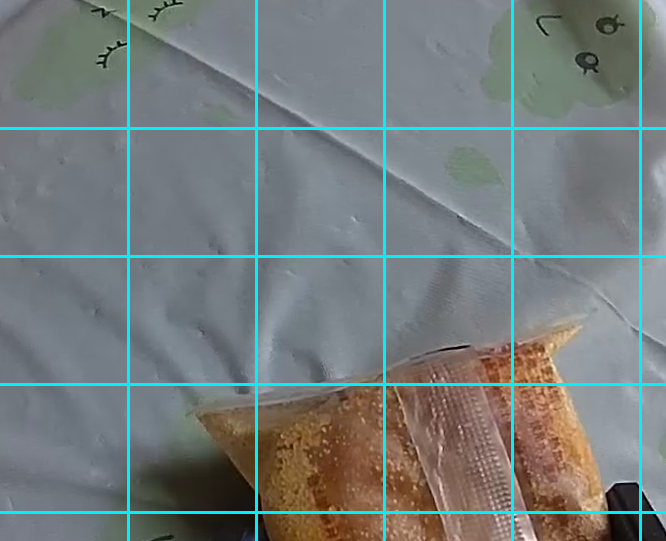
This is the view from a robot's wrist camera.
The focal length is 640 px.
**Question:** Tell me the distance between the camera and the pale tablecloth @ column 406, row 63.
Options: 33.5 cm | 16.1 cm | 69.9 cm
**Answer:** 16.1 cm

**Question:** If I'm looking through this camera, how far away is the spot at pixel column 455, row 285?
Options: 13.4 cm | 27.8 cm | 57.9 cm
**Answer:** 13.4 cm

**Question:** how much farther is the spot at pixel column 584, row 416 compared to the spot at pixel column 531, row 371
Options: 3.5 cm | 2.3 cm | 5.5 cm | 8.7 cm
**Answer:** 2.3 cm

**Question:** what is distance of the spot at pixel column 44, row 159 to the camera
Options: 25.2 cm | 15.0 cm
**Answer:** 15.0 cm

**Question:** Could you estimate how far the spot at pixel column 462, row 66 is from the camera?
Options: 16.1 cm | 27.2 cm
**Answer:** 16.1 cm

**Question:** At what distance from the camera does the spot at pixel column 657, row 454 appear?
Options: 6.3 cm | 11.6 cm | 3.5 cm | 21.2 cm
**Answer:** 11.6 cm

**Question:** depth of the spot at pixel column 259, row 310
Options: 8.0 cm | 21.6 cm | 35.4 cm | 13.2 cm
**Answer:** 13.2 cm

